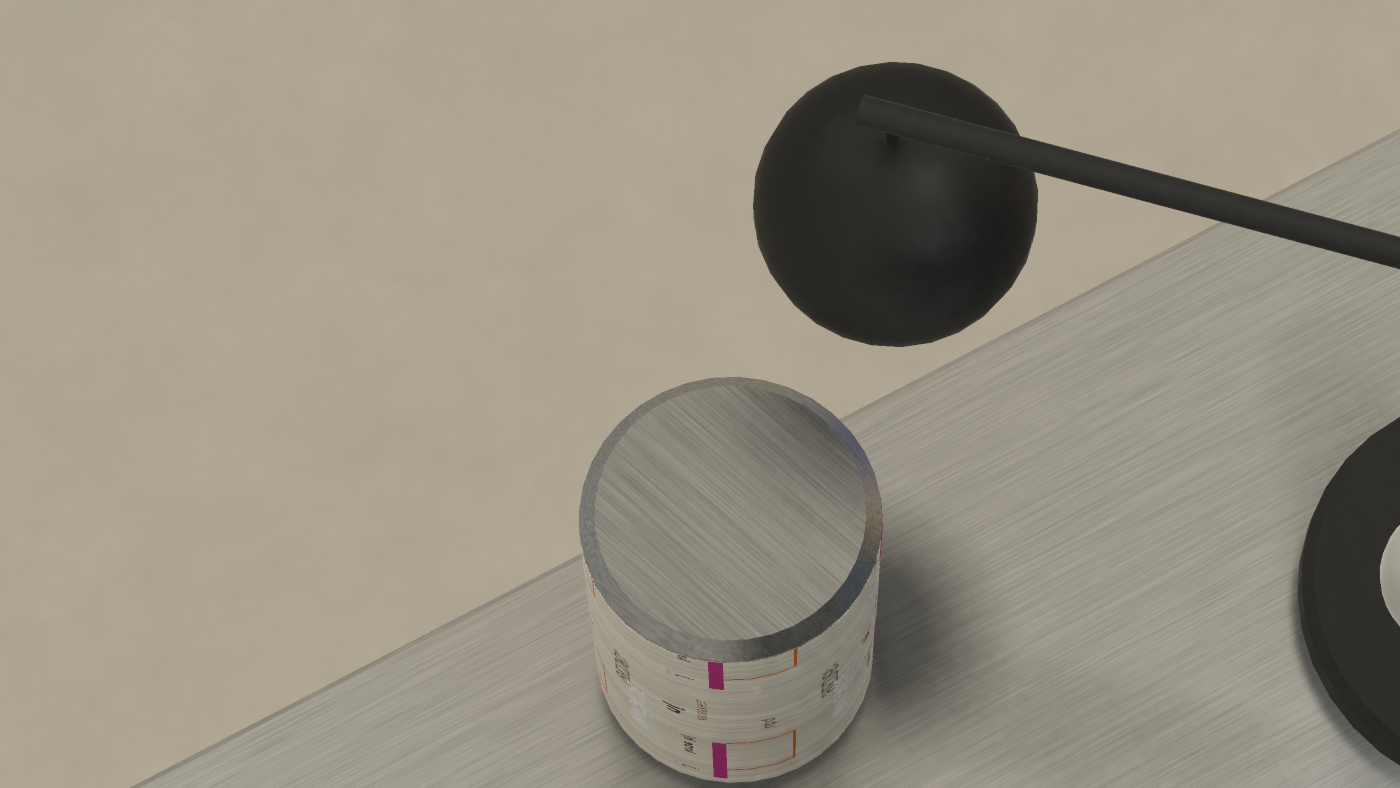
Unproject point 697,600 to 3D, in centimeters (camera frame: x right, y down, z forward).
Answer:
(-0.1, 5.0, 93.1)

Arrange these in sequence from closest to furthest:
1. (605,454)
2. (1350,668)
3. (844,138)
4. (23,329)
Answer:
(844,138), (605,454), (1350,668), (23,329)

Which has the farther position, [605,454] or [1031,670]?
[1031,670]

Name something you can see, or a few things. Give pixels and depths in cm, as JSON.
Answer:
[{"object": "can", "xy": [732, 576], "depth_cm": 93.3}]

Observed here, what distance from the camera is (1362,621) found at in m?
1.027

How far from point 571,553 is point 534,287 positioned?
138 mm

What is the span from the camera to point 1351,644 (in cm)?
102.5

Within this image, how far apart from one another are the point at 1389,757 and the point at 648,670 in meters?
0.208

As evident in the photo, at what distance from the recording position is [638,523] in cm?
93.9

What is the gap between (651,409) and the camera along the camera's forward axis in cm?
95.0

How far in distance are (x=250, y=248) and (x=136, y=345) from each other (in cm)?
7.3

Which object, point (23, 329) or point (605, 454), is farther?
point (23, 329)

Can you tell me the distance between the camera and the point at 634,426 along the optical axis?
0.948m

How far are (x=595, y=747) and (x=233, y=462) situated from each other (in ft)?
2.739

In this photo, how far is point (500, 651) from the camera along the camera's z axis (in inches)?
41.06

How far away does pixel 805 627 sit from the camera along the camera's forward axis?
930 millimetres

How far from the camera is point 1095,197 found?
74.27 inches

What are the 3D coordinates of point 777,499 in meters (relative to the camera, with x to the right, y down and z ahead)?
(0.019, 0.026, 0.941)
